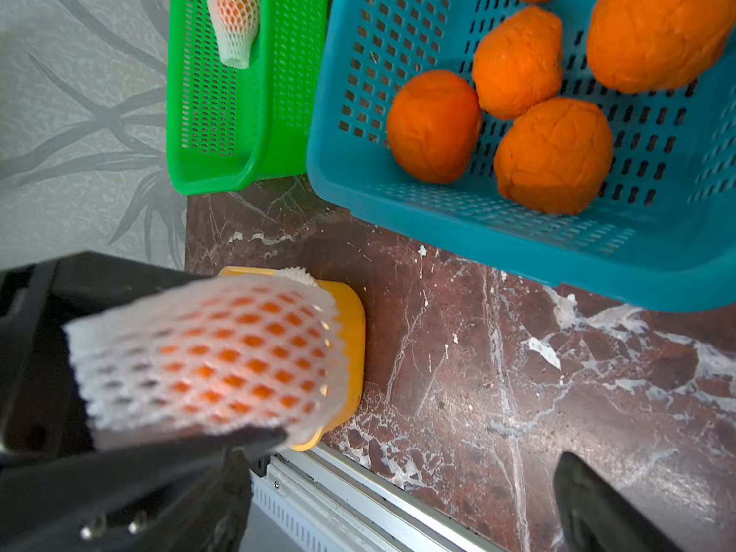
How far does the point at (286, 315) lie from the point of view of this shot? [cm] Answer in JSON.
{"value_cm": 13.0}
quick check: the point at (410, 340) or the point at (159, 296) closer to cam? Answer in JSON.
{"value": "point at (159, 296)"}
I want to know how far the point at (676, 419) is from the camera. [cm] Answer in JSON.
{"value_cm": 18.3}
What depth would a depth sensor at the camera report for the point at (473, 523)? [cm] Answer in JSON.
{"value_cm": 27.2}
